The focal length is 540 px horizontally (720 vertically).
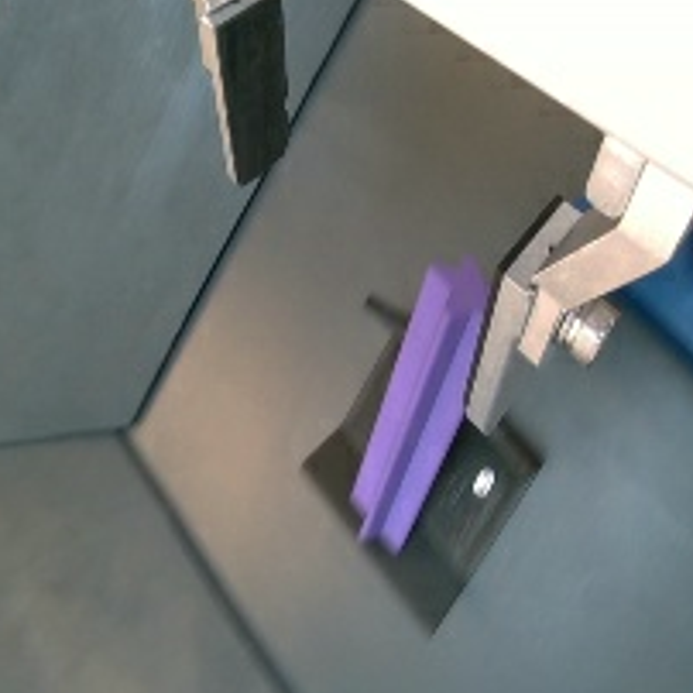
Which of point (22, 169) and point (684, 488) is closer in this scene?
point (684, 488)

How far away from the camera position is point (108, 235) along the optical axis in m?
0.426

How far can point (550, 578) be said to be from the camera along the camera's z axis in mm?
338

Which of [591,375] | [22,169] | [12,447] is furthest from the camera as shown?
[12,447]

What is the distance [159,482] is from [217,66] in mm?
383

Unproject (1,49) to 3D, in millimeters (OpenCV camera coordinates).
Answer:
(-245, -159, 377)

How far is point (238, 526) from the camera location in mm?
431

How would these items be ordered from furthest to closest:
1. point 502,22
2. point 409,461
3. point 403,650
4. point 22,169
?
point 22,169
point 403,650
point 409,461
point 502,22

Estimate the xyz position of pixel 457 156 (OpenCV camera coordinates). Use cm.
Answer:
(7.8, -10.1, 38.1)

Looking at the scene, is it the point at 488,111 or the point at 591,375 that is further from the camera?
the point at 488,111

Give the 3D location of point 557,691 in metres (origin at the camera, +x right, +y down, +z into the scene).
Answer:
(0.132, 0.162, 0.332)

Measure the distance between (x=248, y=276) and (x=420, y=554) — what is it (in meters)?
0.215

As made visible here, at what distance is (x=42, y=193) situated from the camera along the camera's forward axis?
40.9 centimetres

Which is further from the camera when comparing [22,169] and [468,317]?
[22,169]

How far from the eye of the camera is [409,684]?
1.207 feet

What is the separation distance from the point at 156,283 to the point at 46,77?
136 mm

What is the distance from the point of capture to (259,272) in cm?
43.9

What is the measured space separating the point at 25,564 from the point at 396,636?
0.964 feet

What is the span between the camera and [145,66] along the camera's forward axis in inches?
15.63

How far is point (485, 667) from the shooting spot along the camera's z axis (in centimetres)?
34.9

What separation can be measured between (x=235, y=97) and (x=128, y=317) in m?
0.345

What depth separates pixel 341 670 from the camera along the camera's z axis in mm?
388

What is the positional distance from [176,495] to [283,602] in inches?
4.72
